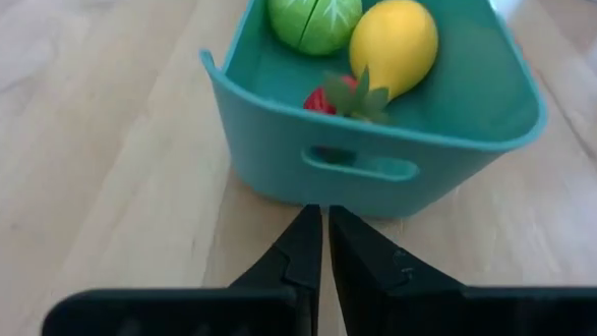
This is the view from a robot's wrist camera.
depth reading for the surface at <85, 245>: 0.11 m.
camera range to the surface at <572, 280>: 0.13 m.
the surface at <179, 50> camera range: 0.19 m.
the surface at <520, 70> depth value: 0.11 m.
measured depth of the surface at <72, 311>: 0.03 m.
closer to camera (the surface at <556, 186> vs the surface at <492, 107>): The surface at <492, 107>.
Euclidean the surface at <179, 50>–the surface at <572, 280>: 0.22 m.
